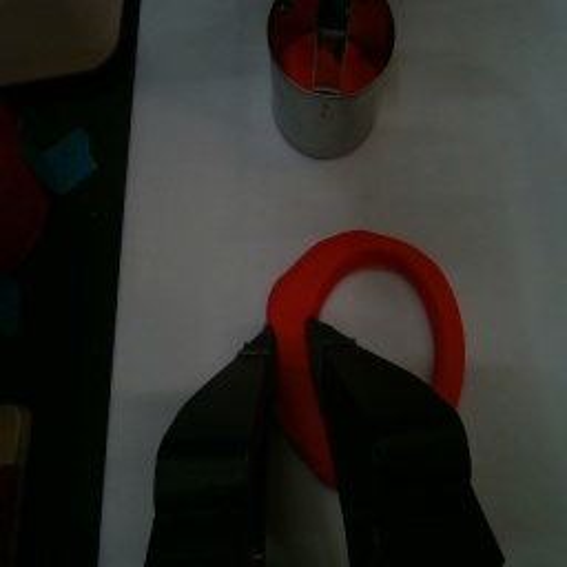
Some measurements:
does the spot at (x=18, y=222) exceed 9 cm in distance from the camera yes
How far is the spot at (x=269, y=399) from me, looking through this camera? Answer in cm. about 12.0 cm
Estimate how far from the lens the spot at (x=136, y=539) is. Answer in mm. about 136 mm
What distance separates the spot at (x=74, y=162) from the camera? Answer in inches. about 7.0 in
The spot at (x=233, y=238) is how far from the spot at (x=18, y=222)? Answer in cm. about 9.7 cm
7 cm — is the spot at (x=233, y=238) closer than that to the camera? no
